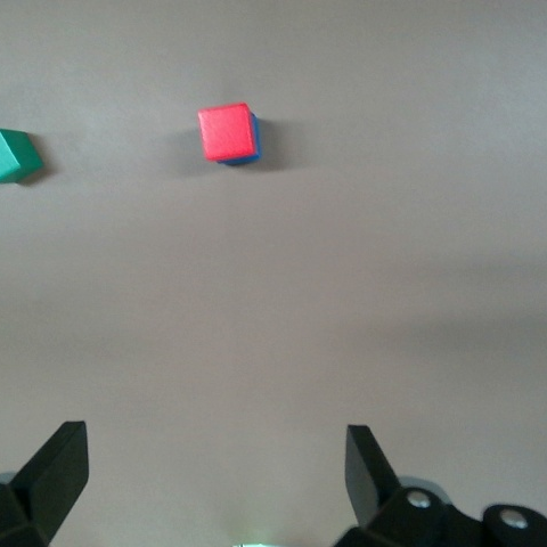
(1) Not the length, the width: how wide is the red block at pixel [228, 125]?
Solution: Approx. 5.6 cm.
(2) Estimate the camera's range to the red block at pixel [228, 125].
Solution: Approx. 44.1 cm.
